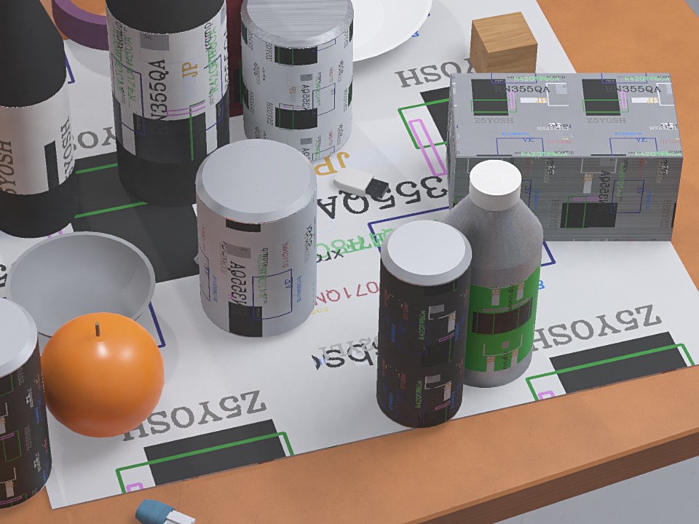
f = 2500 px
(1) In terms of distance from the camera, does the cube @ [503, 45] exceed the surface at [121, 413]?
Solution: yes
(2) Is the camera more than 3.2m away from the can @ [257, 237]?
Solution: no
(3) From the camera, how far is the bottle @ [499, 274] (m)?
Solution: 1.5m
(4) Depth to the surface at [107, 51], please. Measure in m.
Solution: 1.8m
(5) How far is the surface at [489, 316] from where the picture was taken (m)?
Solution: 1.5m
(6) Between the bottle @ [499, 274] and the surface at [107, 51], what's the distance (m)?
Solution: 0.4m
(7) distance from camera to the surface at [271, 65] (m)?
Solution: 1.6m
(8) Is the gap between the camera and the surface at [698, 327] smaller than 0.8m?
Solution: no
